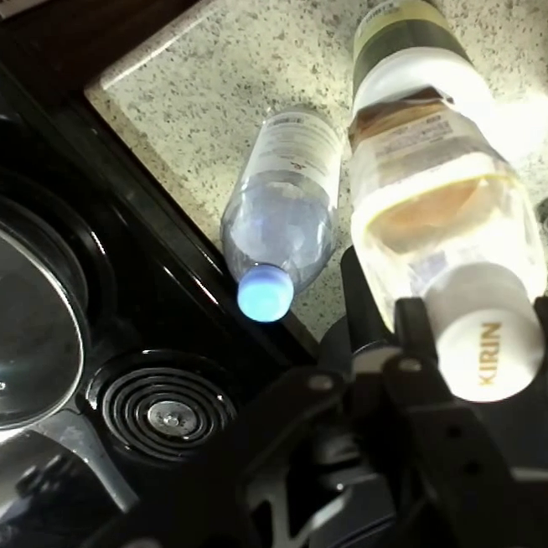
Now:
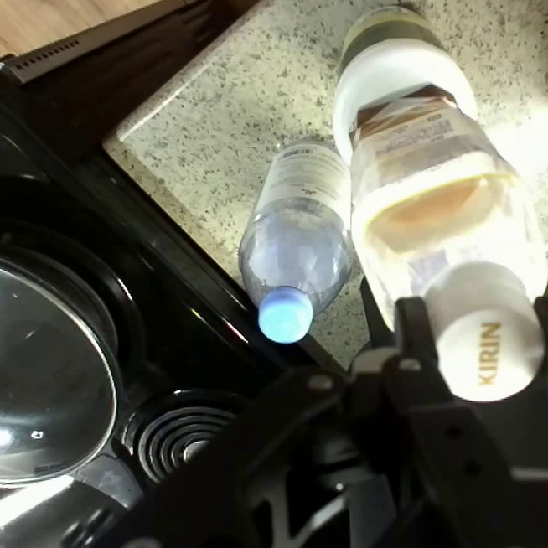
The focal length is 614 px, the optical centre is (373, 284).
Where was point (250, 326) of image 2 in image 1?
[226, 293]
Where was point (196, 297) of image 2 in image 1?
[171, 257]
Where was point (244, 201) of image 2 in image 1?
[228, 164]
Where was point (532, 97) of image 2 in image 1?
[531, 86]
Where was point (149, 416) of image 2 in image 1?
[115, 373]
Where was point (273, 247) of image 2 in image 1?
[258, 221]
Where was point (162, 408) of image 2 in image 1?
[130, 366]
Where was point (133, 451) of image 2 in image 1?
[96, 406]
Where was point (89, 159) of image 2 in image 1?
[69, 106]
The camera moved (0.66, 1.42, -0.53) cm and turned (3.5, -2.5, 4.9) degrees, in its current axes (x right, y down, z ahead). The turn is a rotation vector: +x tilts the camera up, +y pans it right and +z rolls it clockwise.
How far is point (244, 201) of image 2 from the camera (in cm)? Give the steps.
In image 1: (228, 164)
Lens distortion: small
Corrected for the turn = (228, 164) rotated by (-3.5, 2.5, -4.9) degrees = (249, 215)
Shift in y = 215 - 201 = 14 px
Pixels from centre = 215 - 284 = -69 px
Depth = (focal length * move down - pixels from centre * move ahead) / shift = (614 * 1.42 - (-69) * (-0.53)) / 14 = (871.88 - 36.57) / 14 = 835.31 / 14 = 59.7 cm
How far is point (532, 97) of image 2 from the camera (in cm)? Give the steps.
In image 1: (531, 86)
Lens distortion: small
Corrected for the turn = (531, 86) rotated by (-3.5, 2.5, -4.9) degrees = (541, 111)
Shift in y = 111 - 97 = 14 px
Pixels from centre = 111 - 284 = -173 px
Depth = (focal length * move down - pixels from centre * move ahead) / shift = (614 * 1.42 - (-173) * (-0.53)) / 14 = (871.88 - 91.69) / 14 = 780.19 / 14 = 55.7 cm
